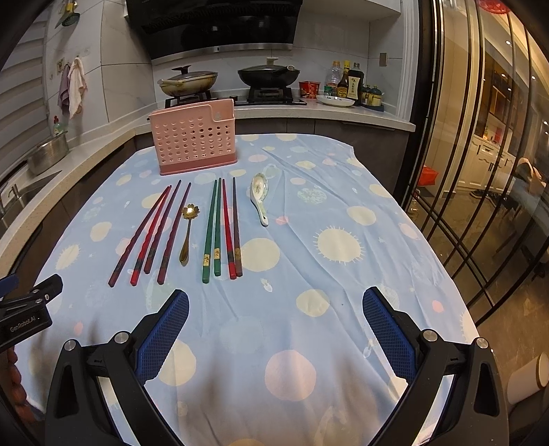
Give me the depth of the pink holder at x=194, y=136. I need it in centimetres. Answer: The scene depth at the pink holder at x=194, y=136 is 41.2 centimetres.
More than 40 centimetres between the camera and the tablecloth at x=345, y=311? Answer yes or no. Answer: no
Say the depth of the surface at x=348, y=75. I need it in centimetres. Answer: The distance between the camera and the surface at x=348, y=75 comes out to 95.3 centimetres.
Check whether the surface at x=320, y=368 lies at a greater depth than the surface at x=303, y=275. Answer yes or no. Answer: no
What's the distance to the surface at x=294, y=257 from the camera position (centimetres)? Answer: Along the camera's viewing axis, the surface at x=294, y=257 is 26.0 centimetres out.
What's the camera depth reading for the surface at x=185, y=61 (centimetres)? Answer: The range from the camera to the surface at x=185, y=61 is 100.1 centimetres.
